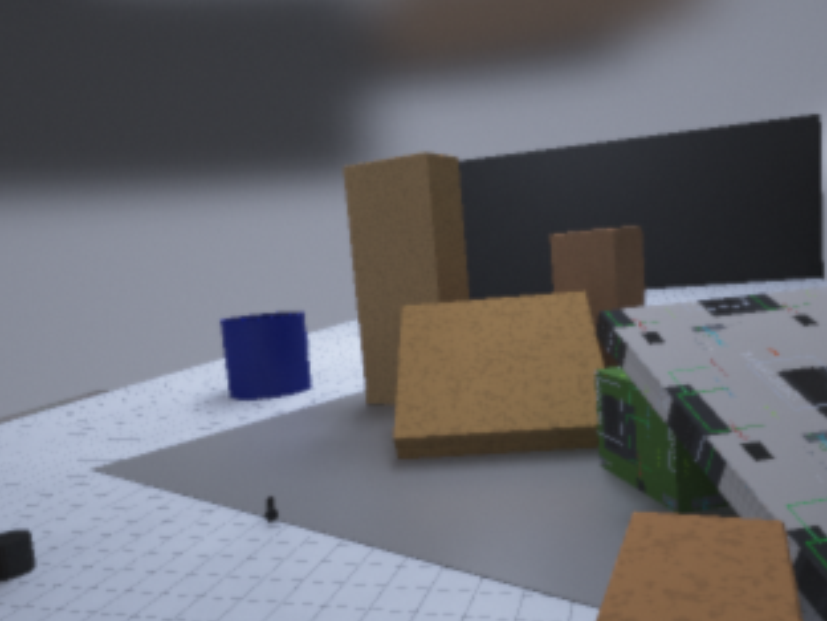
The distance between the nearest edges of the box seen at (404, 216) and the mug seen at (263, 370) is 0.107 meters.
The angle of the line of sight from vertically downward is 86°.
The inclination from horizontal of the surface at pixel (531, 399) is 34°.
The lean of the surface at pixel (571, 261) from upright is 0°.
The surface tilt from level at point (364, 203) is 90°.
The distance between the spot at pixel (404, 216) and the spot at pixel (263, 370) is 0.220 meters.
